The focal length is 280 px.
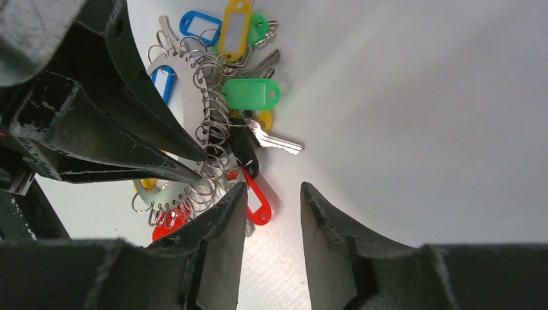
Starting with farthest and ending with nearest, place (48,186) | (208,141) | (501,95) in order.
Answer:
1. (48,186)
2. (208,141)
3. (501,95)

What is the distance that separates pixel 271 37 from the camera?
0.685ft

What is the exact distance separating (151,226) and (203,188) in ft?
0.20

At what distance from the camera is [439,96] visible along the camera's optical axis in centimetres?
16.9

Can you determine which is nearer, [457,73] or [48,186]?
[457,73]

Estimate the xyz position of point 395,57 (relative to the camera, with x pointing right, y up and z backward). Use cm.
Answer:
(7.7, 6.3, -17.9)

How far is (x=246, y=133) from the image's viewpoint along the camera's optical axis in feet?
0.67

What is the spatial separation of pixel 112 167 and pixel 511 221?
0.23 metres

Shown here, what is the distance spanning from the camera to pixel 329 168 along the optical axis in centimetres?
19.1

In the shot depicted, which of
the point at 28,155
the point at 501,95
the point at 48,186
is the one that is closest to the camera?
the point at 28,155

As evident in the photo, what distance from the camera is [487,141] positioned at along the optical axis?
0.16m

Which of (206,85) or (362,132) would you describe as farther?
(206,85)

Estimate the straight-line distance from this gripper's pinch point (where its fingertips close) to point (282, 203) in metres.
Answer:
0.06

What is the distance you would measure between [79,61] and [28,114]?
40 millimetres

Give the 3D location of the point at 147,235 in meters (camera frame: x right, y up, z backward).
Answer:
(-0.115, -0.071, -0.245)

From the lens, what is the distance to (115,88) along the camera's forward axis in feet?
0.41

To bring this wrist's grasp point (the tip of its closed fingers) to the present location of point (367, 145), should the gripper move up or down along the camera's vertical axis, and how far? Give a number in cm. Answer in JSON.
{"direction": "up", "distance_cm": 2.3}

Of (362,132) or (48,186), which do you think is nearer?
(362,132)

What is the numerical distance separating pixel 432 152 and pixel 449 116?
0.93 inches

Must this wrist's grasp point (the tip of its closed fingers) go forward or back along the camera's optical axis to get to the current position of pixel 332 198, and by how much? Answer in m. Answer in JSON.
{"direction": "forward", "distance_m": 0.040}

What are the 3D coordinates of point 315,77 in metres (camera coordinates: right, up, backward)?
(0.027, 0.055, -0.197)

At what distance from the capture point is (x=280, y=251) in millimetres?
201

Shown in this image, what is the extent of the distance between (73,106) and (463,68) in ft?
0.65

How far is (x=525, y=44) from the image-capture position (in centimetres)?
15.5

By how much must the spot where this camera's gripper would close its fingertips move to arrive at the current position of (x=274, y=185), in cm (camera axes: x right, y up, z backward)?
(0.0, -0.5, -5.5)

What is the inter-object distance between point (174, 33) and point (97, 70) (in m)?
0.15

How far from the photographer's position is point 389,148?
178 mm
